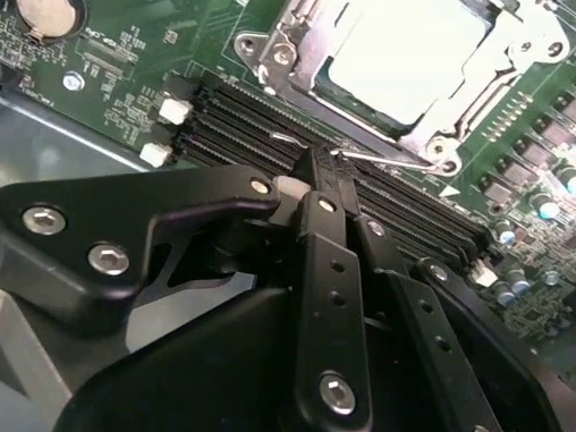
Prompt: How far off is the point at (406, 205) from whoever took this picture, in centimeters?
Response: It's roughly 19.4 centimeters from the lens.

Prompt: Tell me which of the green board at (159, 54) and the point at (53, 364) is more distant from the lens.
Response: The green board at (159, 54) is more distant.

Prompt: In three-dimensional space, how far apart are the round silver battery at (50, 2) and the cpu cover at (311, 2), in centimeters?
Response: It's about 8.9 centimeters.

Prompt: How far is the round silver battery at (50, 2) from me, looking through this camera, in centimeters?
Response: The round silver battery at (50, 2) sits about 14.9 centimeters away.

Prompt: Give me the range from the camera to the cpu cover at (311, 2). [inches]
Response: That's 5.7 inches.

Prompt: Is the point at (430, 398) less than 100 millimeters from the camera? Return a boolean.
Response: true

